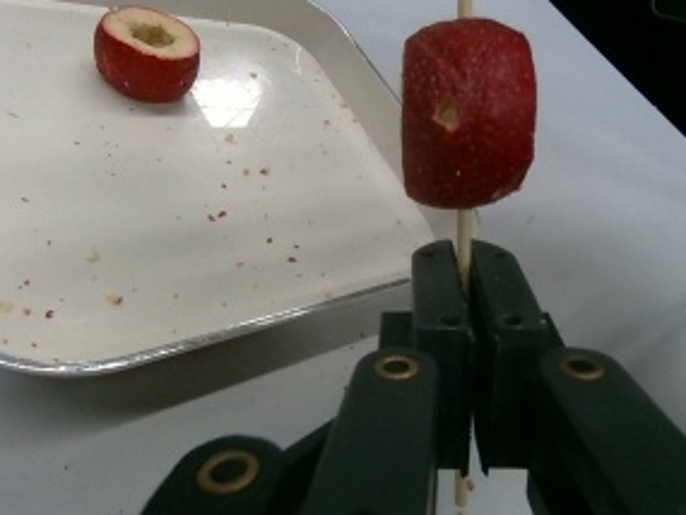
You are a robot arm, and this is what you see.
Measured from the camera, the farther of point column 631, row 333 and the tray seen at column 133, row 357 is point column 631, row 333.
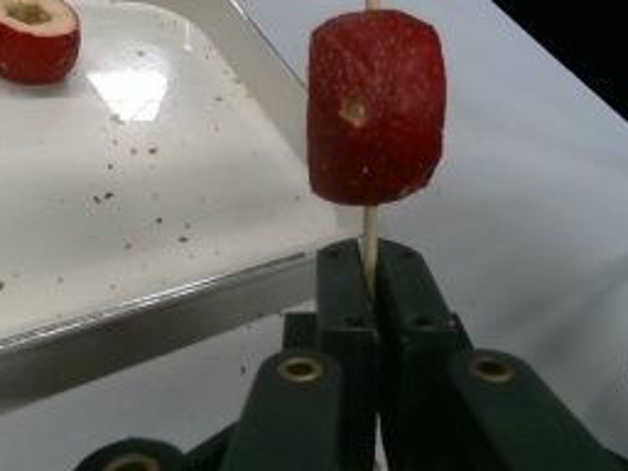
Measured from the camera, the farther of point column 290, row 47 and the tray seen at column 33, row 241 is point column 290, row 47.
